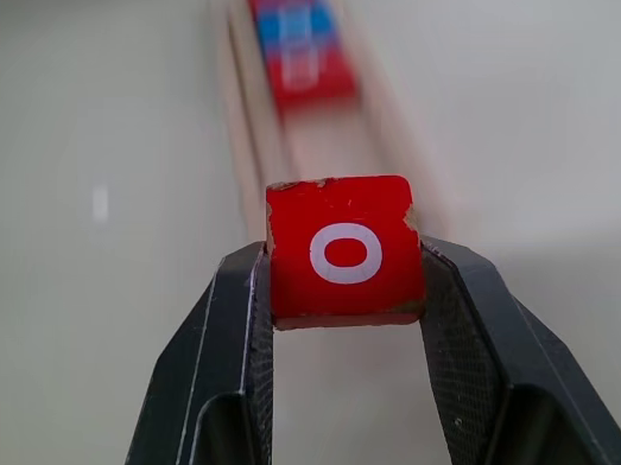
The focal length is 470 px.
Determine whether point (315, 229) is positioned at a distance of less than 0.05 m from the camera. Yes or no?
no
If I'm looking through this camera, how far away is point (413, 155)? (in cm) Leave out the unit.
15.7
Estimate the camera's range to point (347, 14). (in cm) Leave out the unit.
20.2
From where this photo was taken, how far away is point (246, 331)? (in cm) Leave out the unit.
6.6
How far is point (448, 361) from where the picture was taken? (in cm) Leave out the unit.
7.8
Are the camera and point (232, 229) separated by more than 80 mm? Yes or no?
yes
